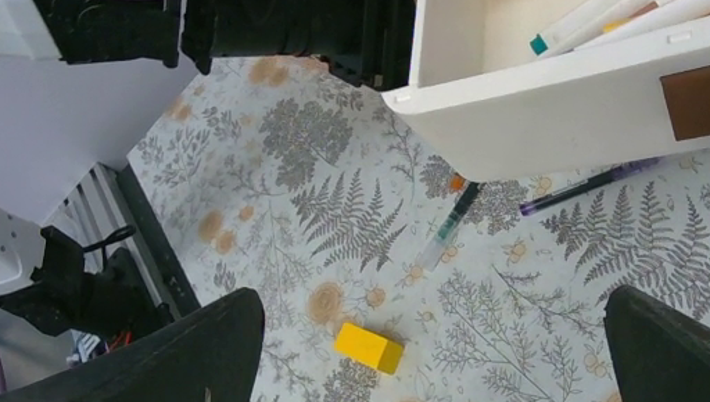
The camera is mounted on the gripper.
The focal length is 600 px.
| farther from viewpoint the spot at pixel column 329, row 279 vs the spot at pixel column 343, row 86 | The spot at pixel column 343, row 86. |
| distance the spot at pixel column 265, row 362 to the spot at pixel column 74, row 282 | 21.8 cm. |
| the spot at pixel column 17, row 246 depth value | 58.8 cm. |
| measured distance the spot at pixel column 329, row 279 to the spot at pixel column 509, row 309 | 18.8 cm. |
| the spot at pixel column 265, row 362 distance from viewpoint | 57.3 cm. |
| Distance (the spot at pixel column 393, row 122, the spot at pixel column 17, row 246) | 36.6 cm. |
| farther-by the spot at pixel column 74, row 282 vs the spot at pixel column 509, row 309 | 19.0 cm. |
